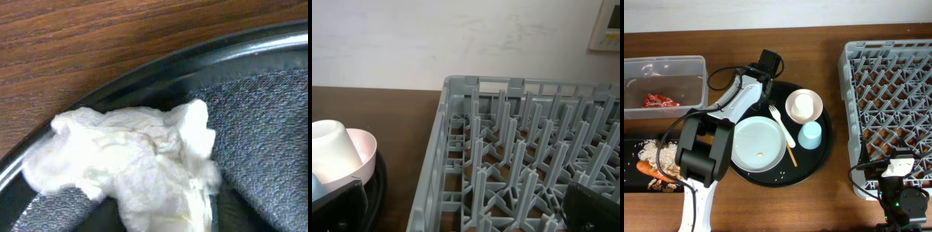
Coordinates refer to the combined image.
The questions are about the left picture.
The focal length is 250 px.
- gripper to the crumpled white paper seen at (137, 160) move?? left right up down fwd back
(in cm)
- left 1.1 centimeters, up 1.9 centimeters, back 0.8 centimeters
